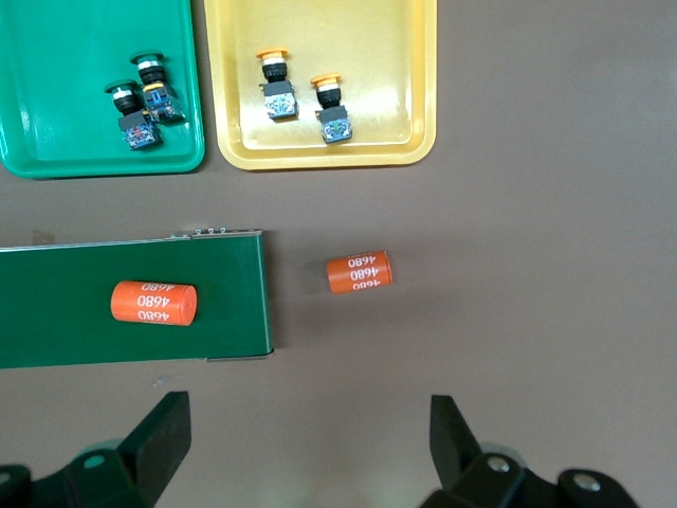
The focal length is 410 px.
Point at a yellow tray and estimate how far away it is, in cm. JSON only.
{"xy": [379, 42], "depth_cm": 49.9}
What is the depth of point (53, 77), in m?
0.505
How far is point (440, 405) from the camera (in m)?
0.137
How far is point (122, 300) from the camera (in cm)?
47.1
